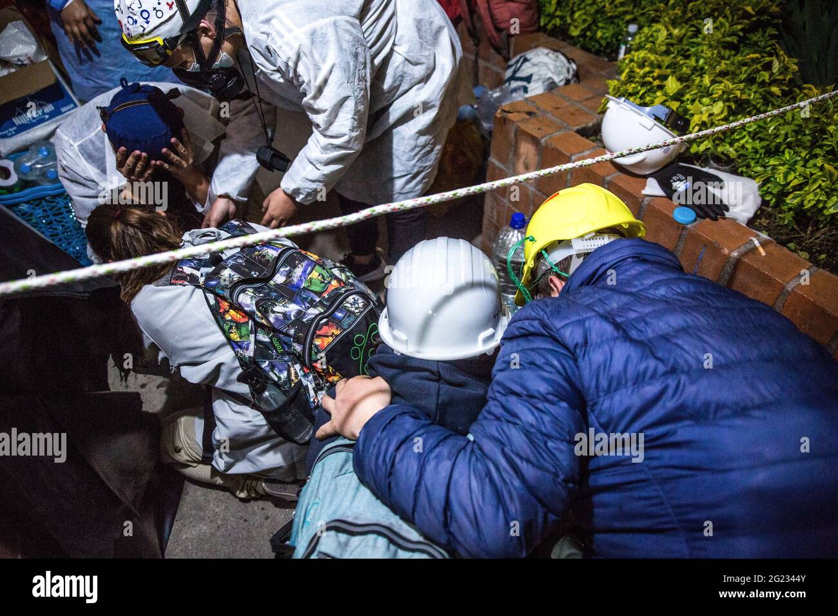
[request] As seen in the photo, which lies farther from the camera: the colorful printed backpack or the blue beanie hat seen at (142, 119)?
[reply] The blue beanie hat.
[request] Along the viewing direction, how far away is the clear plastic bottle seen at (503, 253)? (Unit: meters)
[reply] ~1.884 metres.
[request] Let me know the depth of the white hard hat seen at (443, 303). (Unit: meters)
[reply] ~1.038 metres.
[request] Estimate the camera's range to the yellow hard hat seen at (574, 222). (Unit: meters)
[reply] ~1.125 metres.
